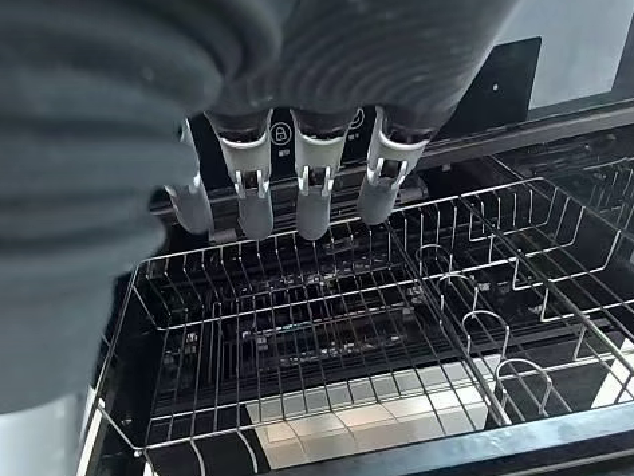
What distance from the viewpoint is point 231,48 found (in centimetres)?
6.3

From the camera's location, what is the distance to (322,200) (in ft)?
0.569

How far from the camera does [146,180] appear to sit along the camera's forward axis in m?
0.062

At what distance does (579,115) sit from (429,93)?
1.075ft

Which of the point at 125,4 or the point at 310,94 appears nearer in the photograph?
the point at 125,4

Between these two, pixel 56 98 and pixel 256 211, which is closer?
pixel 56 98

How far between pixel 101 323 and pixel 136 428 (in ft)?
1.264

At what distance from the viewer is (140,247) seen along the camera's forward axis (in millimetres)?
63

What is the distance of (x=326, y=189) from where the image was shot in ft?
0.555

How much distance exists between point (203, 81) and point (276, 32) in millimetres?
13

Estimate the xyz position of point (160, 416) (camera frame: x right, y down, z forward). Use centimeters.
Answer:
(-16.8, 19.1, 42.3)

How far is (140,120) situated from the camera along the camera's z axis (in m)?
0.056

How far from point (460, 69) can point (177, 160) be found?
0.182ft

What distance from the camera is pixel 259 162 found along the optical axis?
145mm

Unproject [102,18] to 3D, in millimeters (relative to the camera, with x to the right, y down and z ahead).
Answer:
(-23, -23, 47)

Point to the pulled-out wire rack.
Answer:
[314,353]

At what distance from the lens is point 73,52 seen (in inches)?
1.80

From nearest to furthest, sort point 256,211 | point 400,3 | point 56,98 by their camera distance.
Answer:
point 56,98 < point 400,3 < point 256,211
